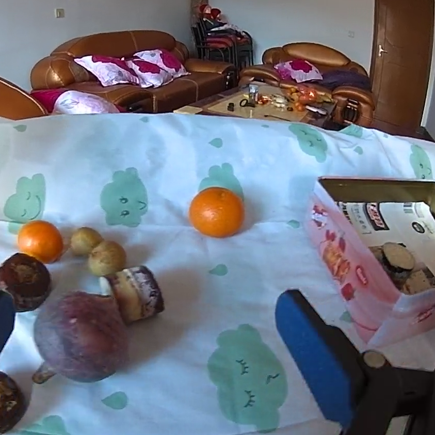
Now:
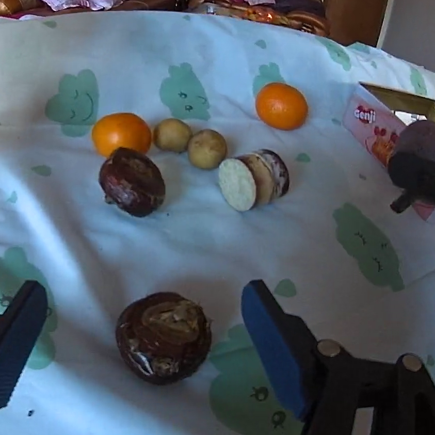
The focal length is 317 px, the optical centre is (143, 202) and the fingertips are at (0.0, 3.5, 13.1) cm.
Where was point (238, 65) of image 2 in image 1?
[186, 168]
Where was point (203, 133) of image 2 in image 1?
[99, 246]
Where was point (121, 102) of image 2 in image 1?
[63, 205]
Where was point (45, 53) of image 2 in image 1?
[10, 156]
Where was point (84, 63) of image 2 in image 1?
[39, 167]
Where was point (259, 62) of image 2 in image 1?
[211, 163]
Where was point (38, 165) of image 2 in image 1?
out of view
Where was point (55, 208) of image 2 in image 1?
out of view
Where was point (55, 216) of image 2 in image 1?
out of view
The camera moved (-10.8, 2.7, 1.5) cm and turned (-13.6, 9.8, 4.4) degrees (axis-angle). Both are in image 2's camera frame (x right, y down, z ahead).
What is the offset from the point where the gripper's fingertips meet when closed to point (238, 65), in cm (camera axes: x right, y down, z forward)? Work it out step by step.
Same point in image 1: (186, 168)
Lens distortion: too large to triangulate
Depth by eye ≈ 27.8 cm
Right of the camera ≈ 9.2 cm
Down from the camera ≈ -13.4 cm
Offset = (right, down, depth) − fingertips = (9.2, -13.4, 27.8) − (0.0, 3.5, 13.1) = (9.2, -16.9, 14.7) cm
If I closed now, would that point be between the fingertips? no
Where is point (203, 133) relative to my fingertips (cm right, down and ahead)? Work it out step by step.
Same point in image 1: (99, 246)
Lens distortion: small
With the camera's turn undone = (99, 246) rotated by (13.6, -9.8, -4.4) degrees = (43, 176)
Shift in x = 43 − 203 = -160 px
Pixels from centre = 43 − 143 = -100 px
Depth = (focal length × move right − pixels from centre × move ahead) ÷ shift = (317 × (-10.8) − (-100) × 1.5) ÷ (-160) = (-3423.6 − (-150)) ÷ (-160) = -3273.6 ÷ (-160) = 20.5 cm
Right of the camera ≈ 4.0 cm
Down from the camera ≈ -4.6 cm
Offset = (right, down, depth) − fingertips = (4.0, -4.6, 20.5) − (0.0, 3.5, 13.1) = (4.0, -8.1, 7.4) cm
If I closed now, would that point be between the fingertips? no
